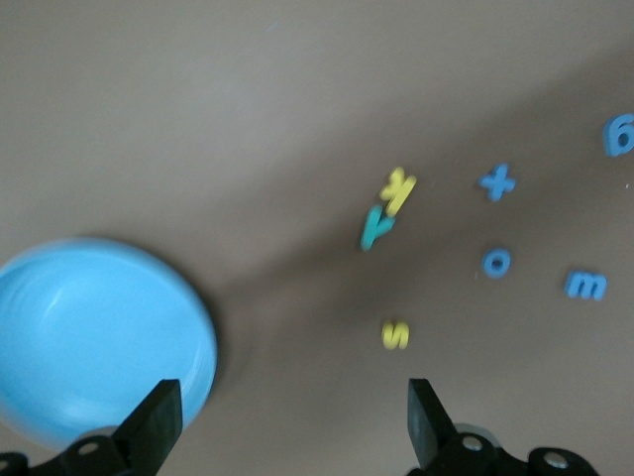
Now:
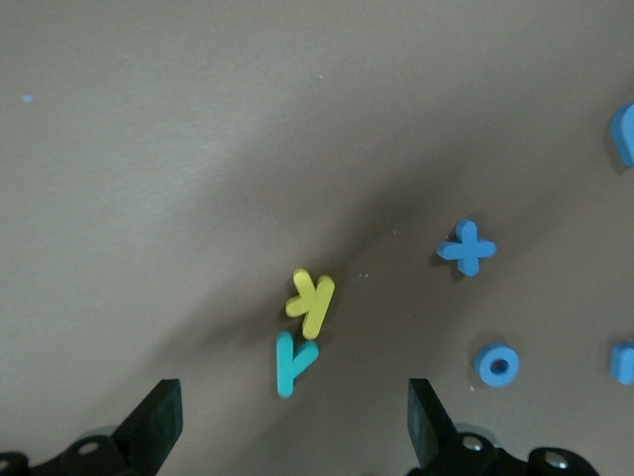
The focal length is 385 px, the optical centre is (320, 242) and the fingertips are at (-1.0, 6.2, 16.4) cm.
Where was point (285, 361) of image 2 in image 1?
[373, 225]
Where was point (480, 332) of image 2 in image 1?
[492, 239]
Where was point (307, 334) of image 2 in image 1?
[389, 212]
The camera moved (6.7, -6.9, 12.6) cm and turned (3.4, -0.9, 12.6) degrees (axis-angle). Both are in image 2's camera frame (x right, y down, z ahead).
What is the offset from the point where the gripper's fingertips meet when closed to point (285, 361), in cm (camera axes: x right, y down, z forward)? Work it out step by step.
Match in image 1: (373, 225)
Lens distortion: small
Without the rotation = (373, 225) rotated by (-3.4, 0.9, -12.6) degrees = (377, 236)
Parallax in y = 236 - 361 = -125 px
Pixels from centre = 236 - 242 = -6 px
Depth = (focal length · move down - pixels from centre · move ahead) / parallax = (385 · (-6.9) - (-6) · 12.6) / (-125) = (-2656.5 - (-75.6)) / (-125) = -2580.9 / (-125) = 20.6 cm
Right of the camera = (x - centre x) · depth / focal length = (285 - 320) · 20.6 / 385 = -1.9 cm
Down from the camera = (y - centre y) · depth / focal length = (361 - 242) · 20.6 / 385 = 6.4 cm
From the fingertips = (right, down, depth) - fingertips = (-1.9, 6.4, 20.6) - (-1.0, 6.2, 16.4) = (-0.9, 0.2, 4.2) cm
Between the fingers? no
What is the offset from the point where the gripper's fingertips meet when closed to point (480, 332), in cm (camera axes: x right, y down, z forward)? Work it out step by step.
Match in image 1: (492, 239)
Lens distortion: small
Without the rotation = (492, 239) rotated by (-3.4, 0.9, -12.6) degrees = (497, 223)
Parallax in y = 223 - 332 = -109 px
Pixels from centre = 223 - 242 = -19 px
Depth = (focal length · move down - pixels from centre · move ahead) / parallax = (385 · (-6.9) - (-19) · 12.6) / (-109) = (-2656.5 - (-239.4)) / (-109) = -2417.1 / (-109) = 22.2 cm
Right of the camera = (x - centre x) · depth / focal length = (480 - 320) · 22.2 / 385 = 9.2 cm
Down from the camera = (y - centre y) · depth / focal length = (332 - 242) · 22.2 / 385 = 5.2 cm
From the fingertips = (right, down, depth) - fingertips = (9.2, 5.2, 22.2) - (-1.0, 6.2, 16.4) = (10.2, -1.0, 5.8) cm
Between the fingers? no
